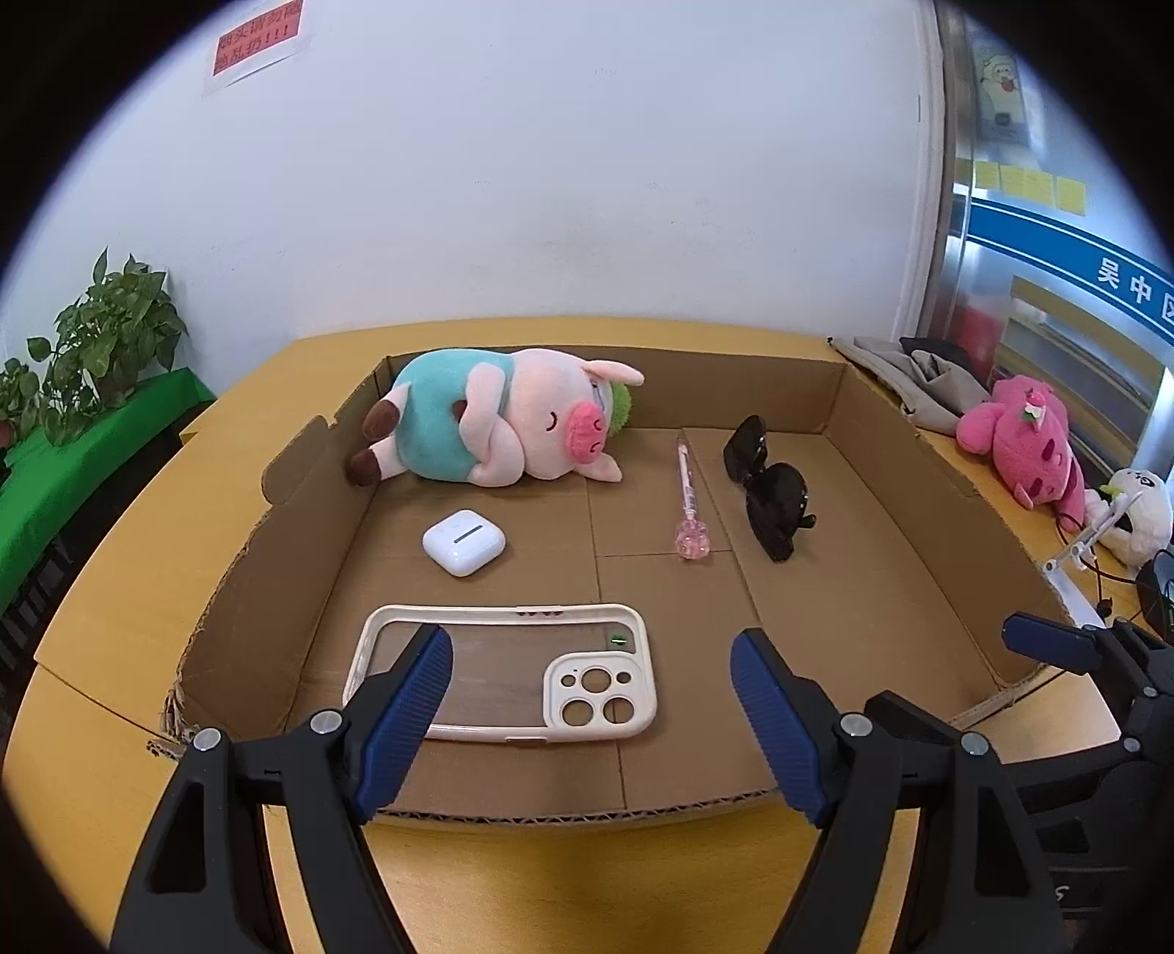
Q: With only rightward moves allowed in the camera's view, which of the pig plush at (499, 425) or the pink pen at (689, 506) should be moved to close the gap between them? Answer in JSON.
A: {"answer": "the pig plush"}
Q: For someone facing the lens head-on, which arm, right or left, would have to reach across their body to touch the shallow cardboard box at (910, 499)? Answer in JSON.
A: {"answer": "right"}
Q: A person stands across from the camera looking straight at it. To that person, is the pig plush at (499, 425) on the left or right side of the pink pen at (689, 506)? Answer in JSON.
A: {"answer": "right"}
